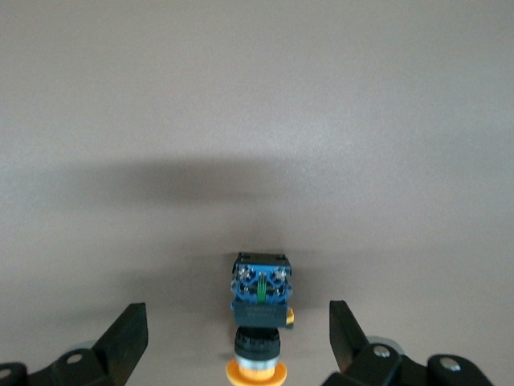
my fingertips and the button at (x=259, y=322): how far apart? Use inches.

1.1

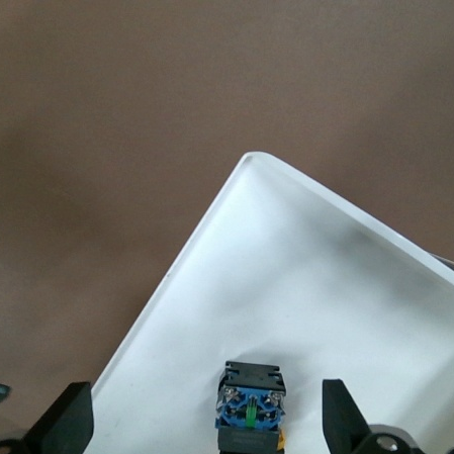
my fingertips and the button at (x=252, y=416): how far apart? Use inches.

2.2

